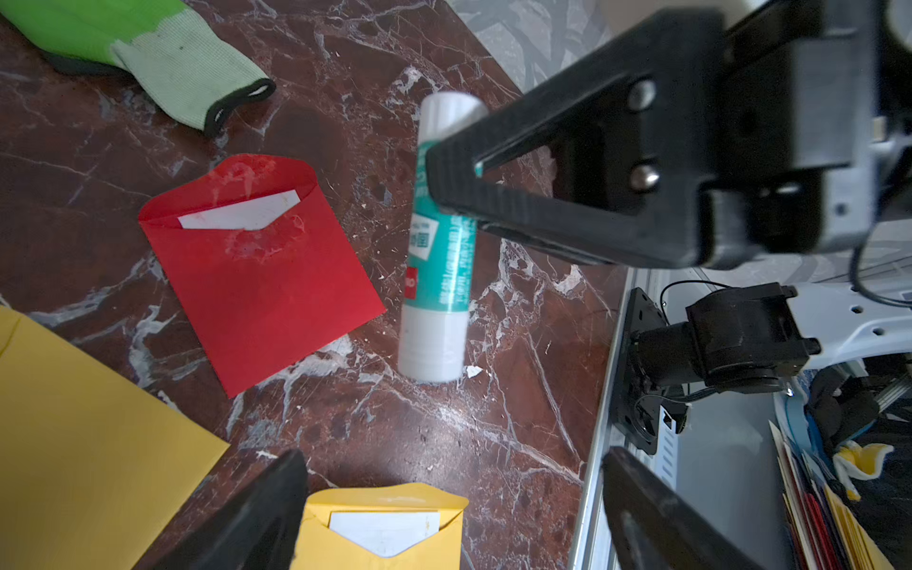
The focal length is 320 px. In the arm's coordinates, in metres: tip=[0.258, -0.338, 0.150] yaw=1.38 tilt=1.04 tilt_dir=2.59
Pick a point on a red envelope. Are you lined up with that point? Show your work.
Red envelope: at (273, 289)
Spot straight below the gripper: (341, 461)
Offset right in the picture ≈ -0.060 m
Offset up in the picture ≈ 0.094 m
Picture right, in the arm's axes = (cos(yaw), sin(yaw)) = (cos(1.38), sin(1.38)) = (0.190, 0.982)
Picture up, in the arm's axes = (-sin(yaw), cos(yaw)) = (-0.982, 0.190)
Move = offset right * picture right + offset up * picture up = -0.060 * (0.190, 0.982) + 0.094 * (-0.982, 0.190) = (-0.104, -0.041) m
New position = tip + move = (0.258, -0.338) + (-0.104, -0.041) = (0.154, -0.379) m
Distance to move = sqrt((-0.104)^2 + (-0.041)^2) = 0.112 m
Lined up (within 0.02 m)? 0.112 >= 0.02, so no
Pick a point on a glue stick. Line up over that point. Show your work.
Glue stick: at (441, 236)
Spot straight below the gripper: (341, 461)
Offset right in the picture ≈ -0.015 m (as if seen from straight overhead; perspective puts the point's pixel right of the landing spot)
Offset up in the picture ≈ 0.061 m
Picture right, in the arm's axes = (cos(yaw), sin(yaw)) = (cos(1.38), sin(1.38)) = (0.190, 0.982)
Picture up, in the arm's axes = (-sin(yaw), cos(yaw)) = (-0.982, 0.190)
Move = offset right * picture right + offset up * picture up = -0.015 * (0.190, 0.982) + 0.061 * (-0.982, 0.190) = (-0.063, -0.003) m
New position = tip + move = (0.258, -0.338) + (-0.063, -0.003) = (0.195, -0.341) m
Distance to move = sqrt((-0.063)^2 + (-0.003)^2) = 0.063 m
Lined up before the move (within 0.02 m)? 0.063 >= 0.02, so no
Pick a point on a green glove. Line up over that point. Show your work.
Green glove: at (153, 38)
Spot straight below the gripper: (341, 461)
Offset right in the picture ≈ -0.168 m
Offset up in the picture ≈ 0.243 m
Picture right, in the arm's axes = (cos(yaw), sin(yaw)) = (cos(1.38), sin(1.38)) = (0.190, 0.982)
Picture up, in the arm's axes = (-sin(yaw), cos(yaw)) = (-0.982, 0.190)
Move = offset right * picture right + offset up * picture up = -0.168 * (0.190, 0.982) + 0.243 * (-0.982, 0.190) = (-0.271, -0.119) m
New position = tip + move = (0.258, -0.338) + (-0.271, -0.119) = (-0.013, -0.457) m
Distance to move = sqrt((-0.271)^2 + (-0.119)^2) = 0.296 m
Lined up before the move (within 0.02 m)? 0.296 >= 0.02, so no
